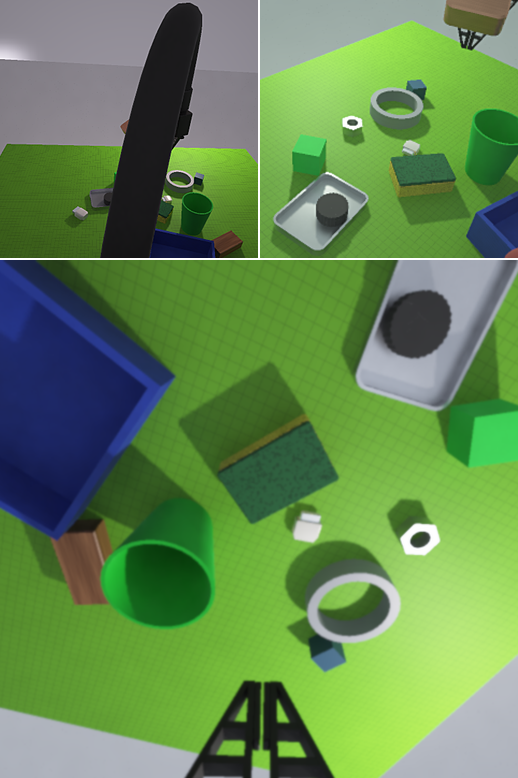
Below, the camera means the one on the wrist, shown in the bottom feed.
**Question:** What's the horizontal offset of the tray near [469, 328] from the tool tip in this view? Give it in centimetres. Round it. Spell it out.
**Answer:** Right fifteen centimetres

**Question:** The distance from the gripper fingertips to the cube near [487, 432] is what? Give it in centimetres. Round it. Spell it out.
**Answer:** Twenty-six centimetres

**Question:** gripper to the nut: go left or go right?
**Answer:** Right

**Question:** Need the left-right offset of the plug wrt the fingertips. Give it in centimetres. Round it. Spell it out.
**Answer:** Right four centimetres

**Question:** Along the approach direction, how far must the gripper still advance to reach the sponge near [277, 470]? Give it in centimetres. Round it. Spell it out.
**Answer:** Twenty centimetres

**Question:** In the approach direction, what's the distance between the fingertips and the roll of tape? Give it in centimetres. Round it. Spell it out.
**Answer:** Twenty-three centimetres

**Question:** The nut — depth? Give it in centimetres. Round it. Spell it out.
**Answer:** Thirty-six centimetres

